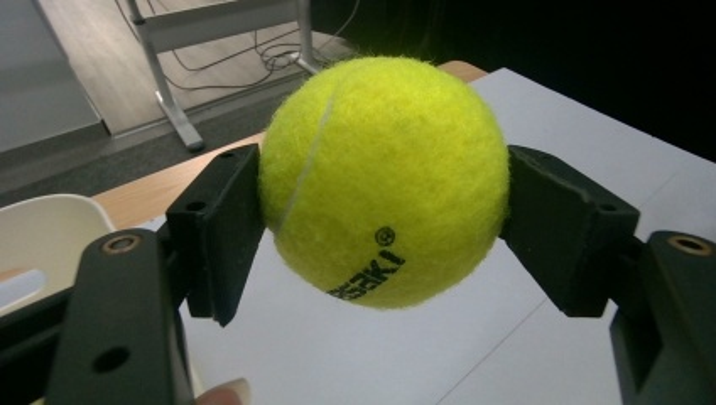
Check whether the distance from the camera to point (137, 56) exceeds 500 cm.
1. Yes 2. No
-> 2. No
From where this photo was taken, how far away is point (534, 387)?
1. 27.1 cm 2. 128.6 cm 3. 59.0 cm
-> 1. 27.1 cm
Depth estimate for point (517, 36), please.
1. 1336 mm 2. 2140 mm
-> 1. 1336 mm
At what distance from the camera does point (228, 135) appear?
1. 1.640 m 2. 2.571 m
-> 1. 1.640 m
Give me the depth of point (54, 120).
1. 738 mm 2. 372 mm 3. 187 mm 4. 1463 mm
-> 4. 1463 mm
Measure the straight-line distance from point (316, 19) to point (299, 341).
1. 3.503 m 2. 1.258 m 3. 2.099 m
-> 3. 2.099 m
